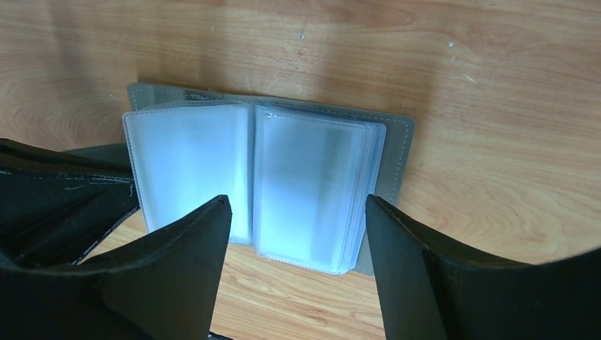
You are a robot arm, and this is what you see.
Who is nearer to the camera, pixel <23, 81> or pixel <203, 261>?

pixel <203, 261>

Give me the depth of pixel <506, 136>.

about 14.5 centimetres

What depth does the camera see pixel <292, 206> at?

about 16.9 centimetres

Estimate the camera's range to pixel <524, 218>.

about 15.9 centimetres

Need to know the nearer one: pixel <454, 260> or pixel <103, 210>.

pixel <454, 260>

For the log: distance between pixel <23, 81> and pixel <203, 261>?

about 20.0 centimetres

